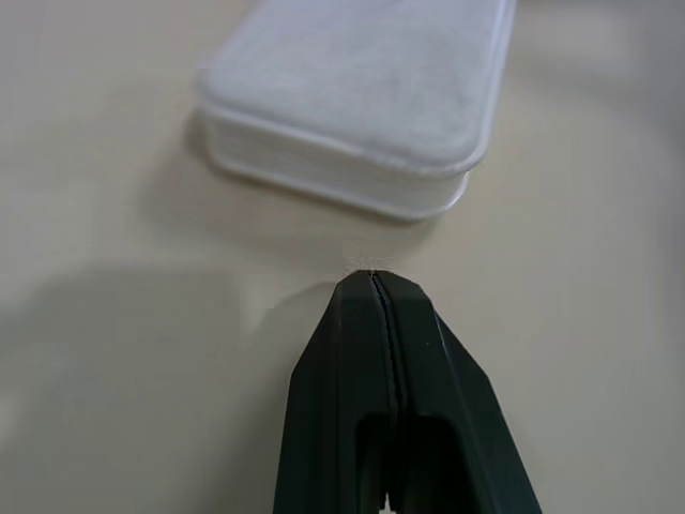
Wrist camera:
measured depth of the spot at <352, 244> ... 12 cm
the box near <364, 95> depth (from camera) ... 11 cm
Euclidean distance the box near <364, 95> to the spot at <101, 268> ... 8 cm
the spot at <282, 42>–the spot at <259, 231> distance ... 5 cm
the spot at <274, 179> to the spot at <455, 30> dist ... 7 cm
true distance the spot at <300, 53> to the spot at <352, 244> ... 5 cm
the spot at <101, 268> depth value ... 11 cm
